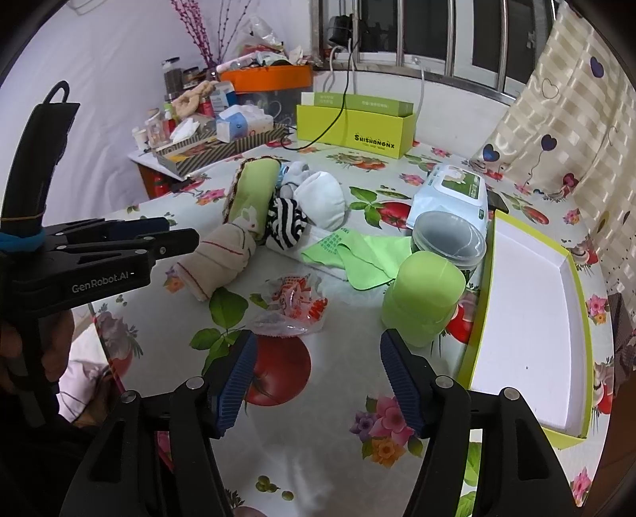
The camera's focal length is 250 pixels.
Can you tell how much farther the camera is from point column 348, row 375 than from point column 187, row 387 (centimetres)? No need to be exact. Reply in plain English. Point column 348, row 375 is farther from the camera than point column 187, row 387 by 10 centimeters.
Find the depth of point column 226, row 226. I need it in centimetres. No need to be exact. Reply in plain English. In camera coordinates, point column 226, row 226 has a depth of 22 centimeters.
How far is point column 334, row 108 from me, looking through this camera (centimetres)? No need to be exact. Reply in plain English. From where the picture was taken, point column 334, row 108 is about 46 centimeters away.
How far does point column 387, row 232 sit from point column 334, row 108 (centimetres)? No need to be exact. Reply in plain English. A string stretched from point column 334, row 108 to point column 387, row 232 would measure 37 centimeters.
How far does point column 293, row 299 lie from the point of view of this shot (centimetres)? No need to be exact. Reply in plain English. From where the picture was taken, point column 293, row 299 is about 18 centimeters away.
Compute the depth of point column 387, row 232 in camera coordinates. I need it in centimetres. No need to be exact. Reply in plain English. Point column 387, row 232 lies at roughly 28 centimeters from the camera.
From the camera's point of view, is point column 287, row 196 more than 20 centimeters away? Yes.
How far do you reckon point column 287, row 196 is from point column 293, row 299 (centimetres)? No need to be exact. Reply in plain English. In the real scene, point column 287, row 196 and point column 293, row 299 are separated by 14 centimeters, point to point.
